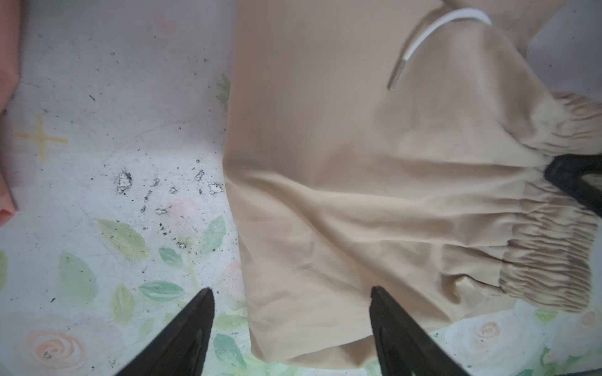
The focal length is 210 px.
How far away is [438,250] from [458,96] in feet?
0.372

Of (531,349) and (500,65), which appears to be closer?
(500,65)

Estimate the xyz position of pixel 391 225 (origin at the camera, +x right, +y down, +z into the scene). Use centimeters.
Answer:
(7.7, 3.2, 16.7)

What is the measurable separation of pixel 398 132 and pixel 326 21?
8.7 centimetres

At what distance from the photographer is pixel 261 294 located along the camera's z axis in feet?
0.540

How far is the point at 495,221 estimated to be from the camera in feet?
0.545

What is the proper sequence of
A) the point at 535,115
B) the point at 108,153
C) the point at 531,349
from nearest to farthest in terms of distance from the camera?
the point at 535,115 → the point at 108,153 → the point at 531,349

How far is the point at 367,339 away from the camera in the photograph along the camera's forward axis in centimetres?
17.5

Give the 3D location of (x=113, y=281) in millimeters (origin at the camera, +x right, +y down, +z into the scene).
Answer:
(-155, 81, 182)

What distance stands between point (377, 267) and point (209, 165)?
15.9 centimetres

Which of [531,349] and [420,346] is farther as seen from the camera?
[531,349]

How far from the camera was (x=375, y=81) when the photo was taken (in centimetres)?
14.8

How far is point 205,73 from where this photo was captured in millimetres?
161

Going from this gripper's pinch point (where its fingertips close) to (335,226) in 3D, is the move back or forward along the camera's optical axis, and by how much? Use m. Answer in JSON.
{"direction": "forward", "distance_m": 0.072}

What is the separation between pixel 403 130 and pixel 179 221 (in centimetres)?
18.9

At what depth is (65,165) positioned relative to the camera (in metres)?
0.160

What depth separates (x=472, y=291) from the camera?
0.577ft

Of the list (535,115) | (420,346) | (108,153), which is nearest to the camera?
(420,346)

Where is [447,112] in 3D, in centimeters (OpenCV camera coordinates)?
(10.6, -4.4, 14.5)

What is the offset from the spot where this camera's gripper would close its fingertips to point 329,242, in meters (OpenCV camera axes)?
(0.029, -0.006, 0.073)

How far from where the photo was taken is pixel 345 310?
0.166 meters

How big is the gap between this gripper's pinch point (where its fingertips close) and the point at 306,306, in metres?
0.083

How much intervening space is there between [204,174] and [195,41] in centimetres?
9.3

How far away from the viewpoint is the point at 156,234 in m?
0.179

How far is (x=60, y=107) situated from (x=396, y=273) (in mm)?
283

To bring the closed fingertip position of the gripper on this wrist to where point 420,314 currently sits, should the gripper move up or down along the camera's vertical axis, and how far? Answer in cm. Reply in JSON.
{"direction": "down", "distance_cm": 5.5}

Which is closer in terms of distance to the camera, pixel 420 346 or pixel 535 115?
pixel 420 346
